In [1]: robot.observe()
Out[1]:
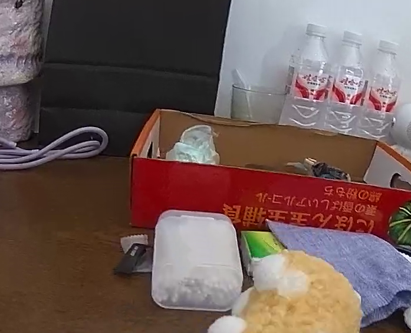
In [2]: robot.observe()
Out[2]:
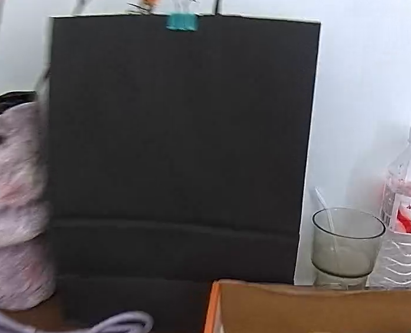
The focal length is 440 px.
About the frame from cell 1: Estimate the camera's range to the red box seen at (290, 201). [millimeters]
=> 404 mm.
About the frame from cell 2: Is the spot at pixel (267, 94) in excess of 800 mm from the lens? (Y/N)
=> N.
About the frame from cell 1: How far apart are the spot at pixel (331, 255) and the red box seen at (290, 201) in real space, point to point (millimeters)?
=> 77 mm.
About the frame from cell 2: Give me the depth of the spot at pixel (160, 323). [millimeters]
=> 447 mm.
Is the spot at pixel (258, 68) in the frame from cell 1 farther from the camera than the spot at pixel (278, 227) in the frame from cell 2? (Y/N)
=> Y.
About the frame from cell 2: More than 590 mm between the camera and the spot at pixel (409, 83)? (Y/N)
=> N.
